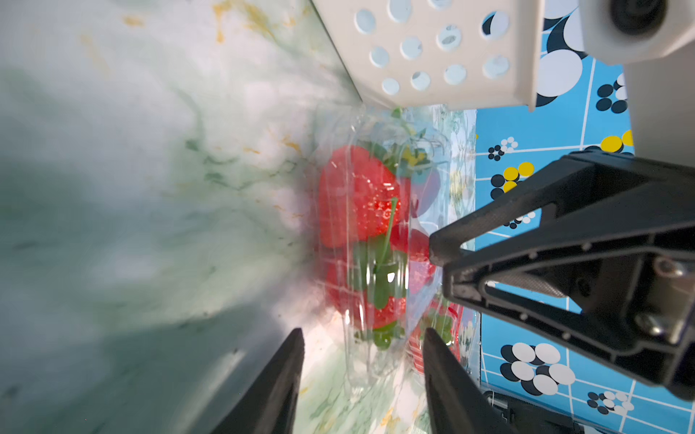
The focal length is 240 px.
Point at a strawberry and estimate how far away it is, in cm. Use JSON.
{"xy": [358, 186], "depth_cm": 9.9}
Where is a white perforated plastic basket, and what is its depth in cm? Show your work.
Pixel: (418, 51)
Edges: (340, 55), (539, 55)
Size in pixels = 539 - 340 = 199 px
Actual size ≈ 8.4 cm
Depth = focal length × actual size / size in pixels = 240 × 8.4 / 199 = 10.1 cm
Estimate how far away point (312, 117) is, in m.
0.11
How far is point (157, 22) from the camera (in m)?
0.06
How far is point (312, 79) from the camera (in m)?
0.11
